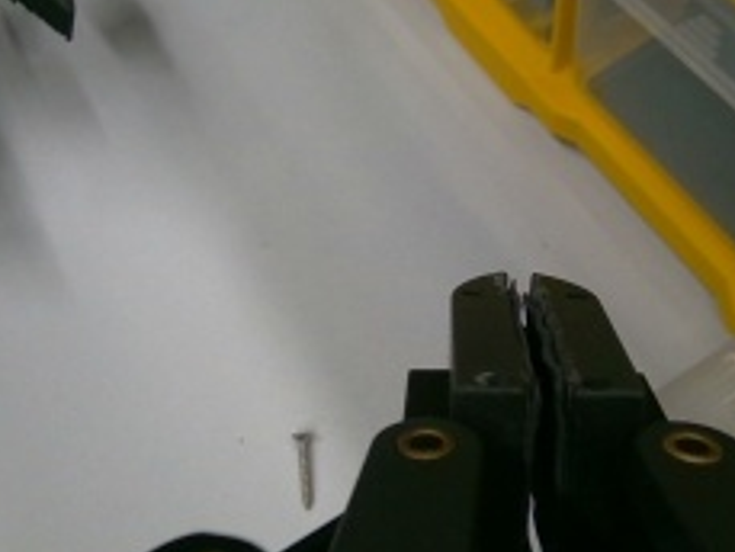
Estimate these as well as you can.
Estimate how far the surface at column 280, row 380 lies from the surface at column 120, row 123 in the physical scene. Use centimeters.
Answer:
A string stretched from the surface at column 120, row 123 to the surface at column 280, row 380 would measure 13.7 cm.
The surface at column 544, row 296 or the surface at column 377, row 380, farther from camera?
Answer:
Between the surface at column 544, row 296 and the surface at column 377, row 380, the object deeper in the scene is the surface at column 377, row 380.
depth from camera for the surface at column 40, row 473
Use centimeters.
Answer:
Relative to the camera, the surface at column 40, row 473 sits at a depth of 25.0 cm.
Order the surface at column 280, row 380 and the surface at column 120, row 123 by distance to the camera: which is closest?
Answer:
For the surface at column 280, row 380 versus the surface at column 120, row 123, closer to the camera is the surface at column 280, row 380.
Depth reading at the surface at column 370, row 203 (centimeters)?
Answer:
The surface at column 370, row 203 has a depth from the camera of 26.9 cm.
